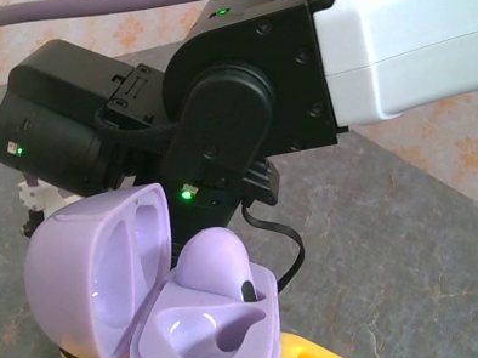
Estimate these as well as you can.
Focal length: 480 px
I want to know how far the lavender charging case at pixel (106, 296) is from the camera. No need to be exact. Estimated at 7 cm.
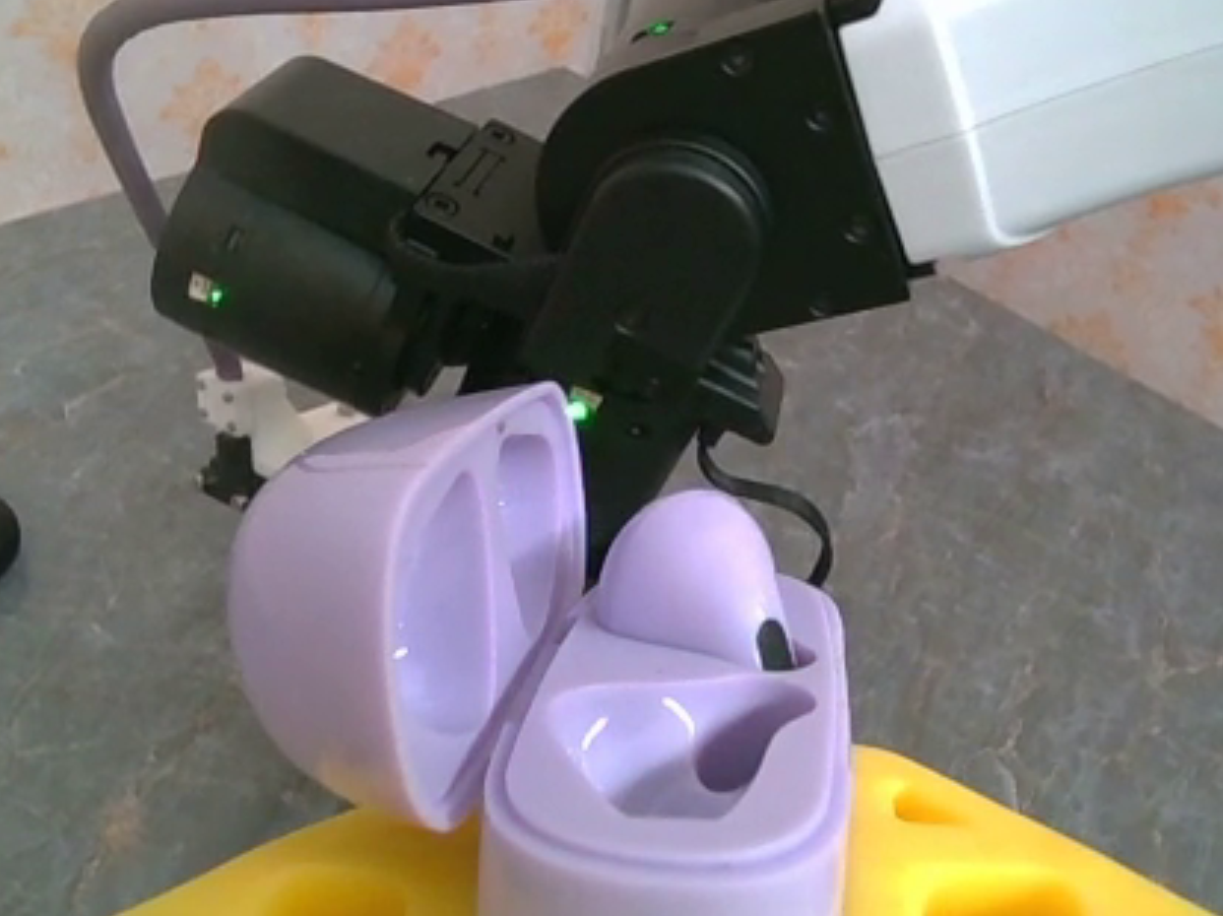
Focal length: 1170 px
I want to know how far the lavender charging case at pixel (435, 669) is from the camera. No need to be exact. Estimated at 7 cm.
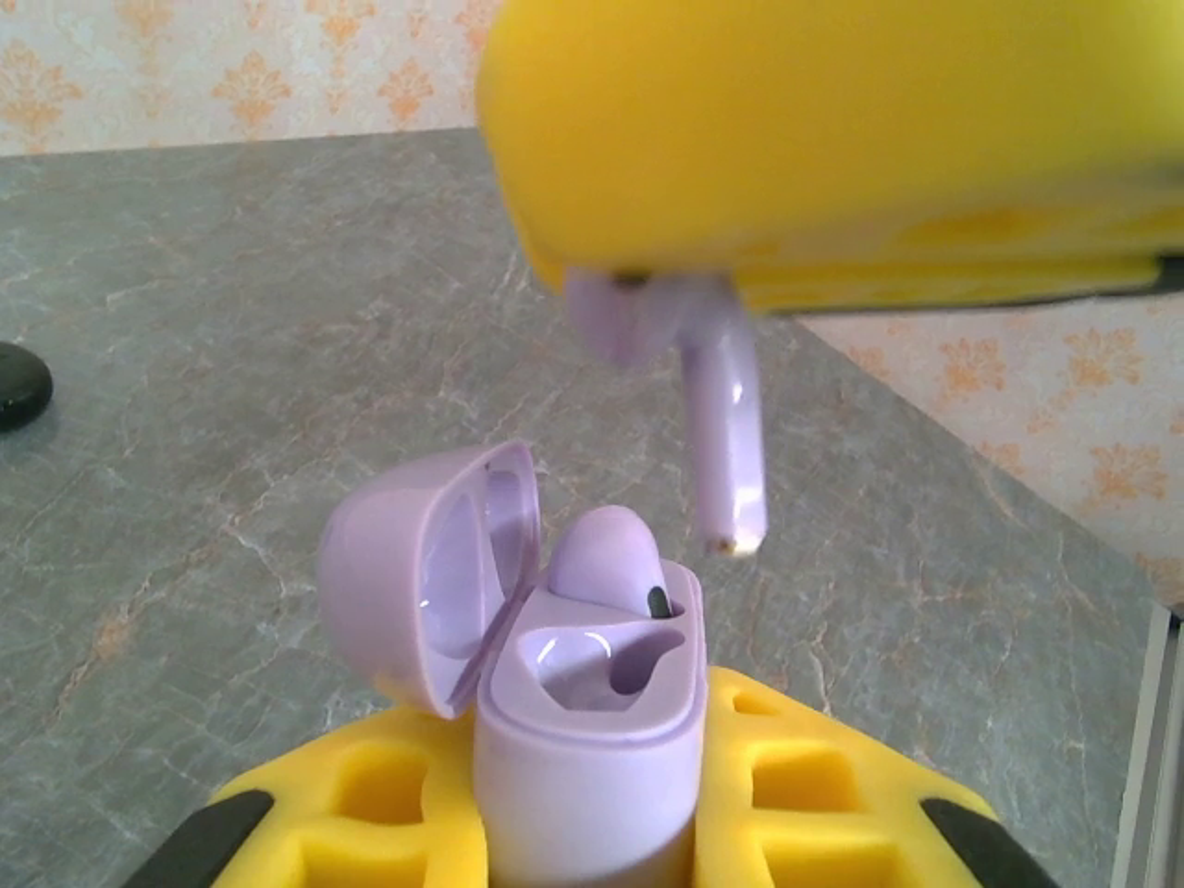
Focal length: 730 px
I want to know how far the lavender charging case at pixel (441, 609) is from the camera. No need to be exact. Estimated at 7 cm.
